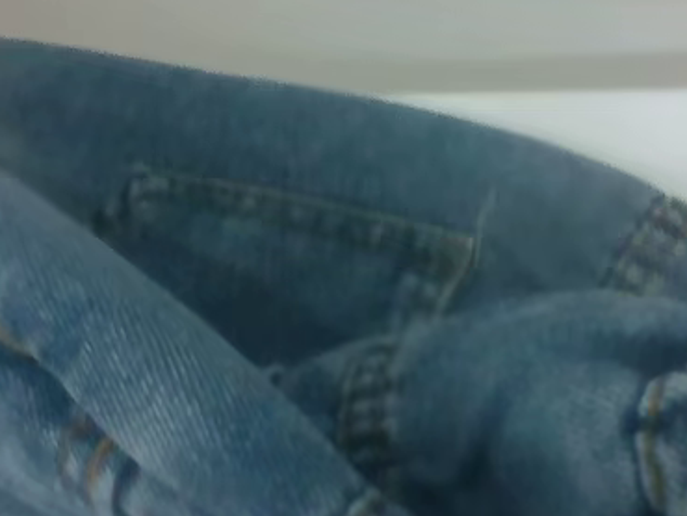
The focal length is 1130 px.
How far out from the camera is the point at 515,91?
317 millimetres

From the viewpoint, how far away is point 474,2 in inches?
13.36

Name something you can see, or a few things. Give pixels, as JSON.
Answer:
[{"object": "back pocket", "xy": [288, 260]}]

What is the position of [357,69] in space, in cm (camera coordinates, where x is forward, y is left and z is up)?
(34.9, -0.4, 5.8)

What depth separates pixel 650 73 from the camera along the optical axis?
0.300 meters

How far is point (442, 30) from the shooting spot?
1.116 feet

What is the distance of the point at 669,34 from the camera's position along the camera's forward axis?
0.305 metres

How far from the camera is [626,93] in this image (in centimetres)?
29.9

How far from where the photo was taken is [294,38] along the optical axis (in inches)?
14.41

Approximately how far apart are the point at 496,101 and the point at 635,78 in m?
0.039

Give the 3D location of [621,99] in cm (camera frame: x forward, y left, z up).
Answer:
(29.8, -7.3, 4.2)

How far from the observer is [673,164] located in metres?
0.284

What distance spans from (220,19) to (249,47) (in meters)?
0.019
